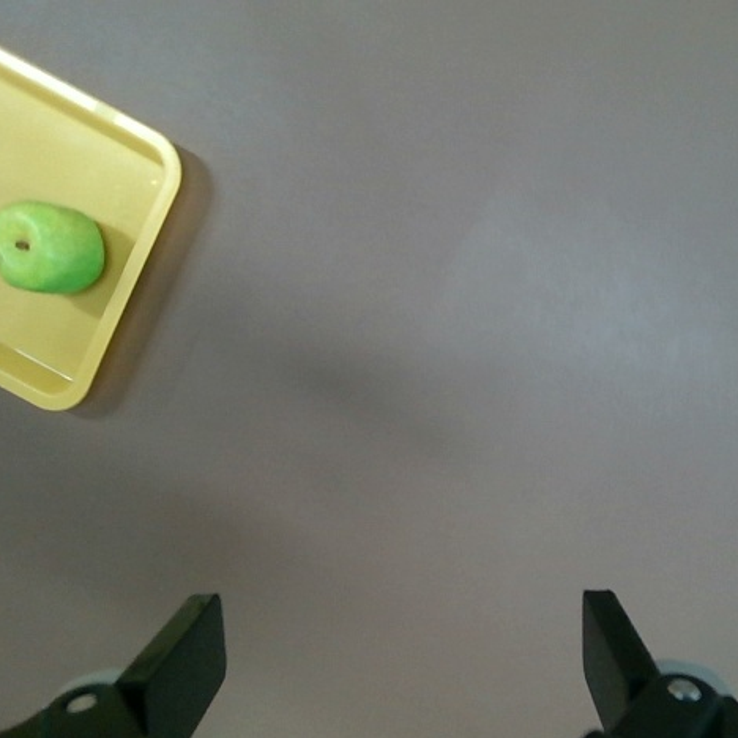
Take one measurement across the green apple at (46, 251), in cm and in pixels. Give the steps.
Real size ≈ 7.0 cm
Edge pixels: (46, 204), (46, 292)
Size in the image = 292 − 204 = 88 px
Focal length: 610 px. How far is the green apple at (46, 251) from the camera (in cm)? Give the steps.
Depth = focal length × real size ÷ size in the image = 610 × 7.0 ÷ 88 = 48.5 cm
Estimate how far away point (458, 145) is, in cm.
51.4
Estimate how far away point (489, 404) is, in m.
0.536
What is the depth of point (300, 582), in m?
0.569
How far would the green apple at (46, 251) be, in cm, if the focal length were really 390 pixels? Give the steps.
Depth = focal length × real size ÷ size in the image = 390 × 7.0 ÷ 88 = 31.0 cm
